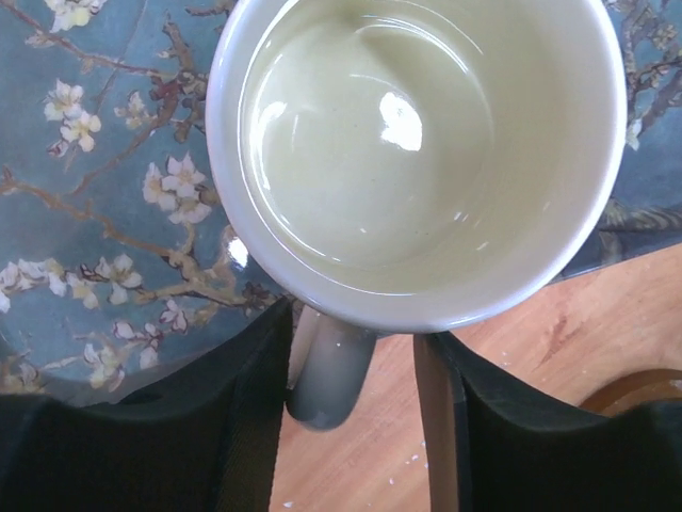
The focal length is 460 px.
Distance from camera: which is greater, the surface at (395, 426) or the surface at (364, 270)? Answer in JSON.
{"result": "surface at (395, 426)"}
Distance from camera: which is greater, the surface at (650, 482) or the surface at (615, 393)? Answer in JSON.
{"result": "surface at (615, 393)"}
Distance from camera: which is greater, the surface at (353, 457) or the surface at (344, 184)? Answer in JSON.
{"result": "surface at (353, 457)"}
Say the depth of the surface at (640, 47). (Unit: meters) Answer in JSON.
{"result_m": 0.180}
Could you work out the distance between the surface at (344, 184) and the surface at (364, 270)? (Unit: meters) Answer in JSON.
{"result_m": 0.029}
